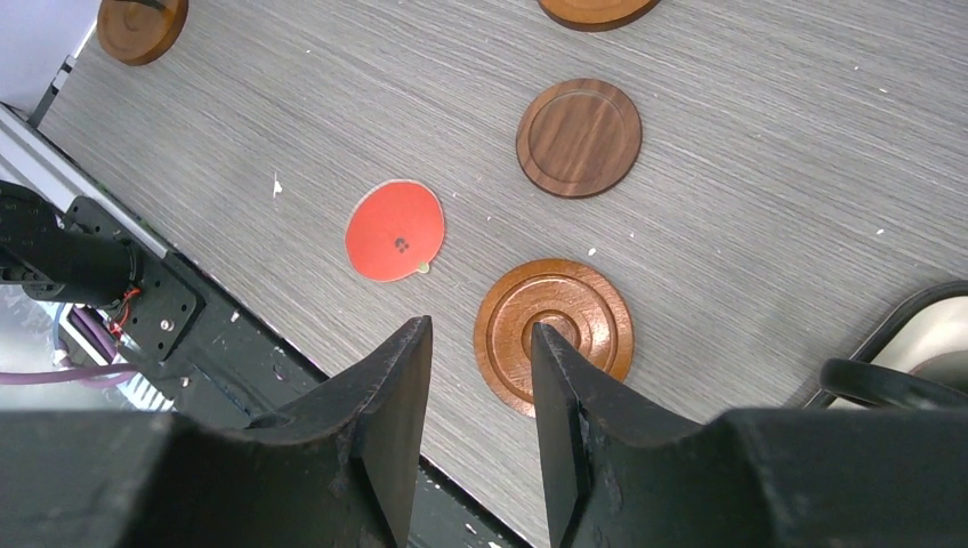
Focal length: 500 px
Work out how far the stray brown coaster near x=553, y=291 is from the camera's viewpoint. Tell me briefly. 342 millimeters, roughly.
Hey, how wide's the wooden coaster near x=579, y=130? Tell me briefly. Somewhere near 89 millimeters.
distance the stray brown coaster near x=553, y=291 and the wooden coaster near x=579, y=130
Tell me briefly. roughly 118 millimeters
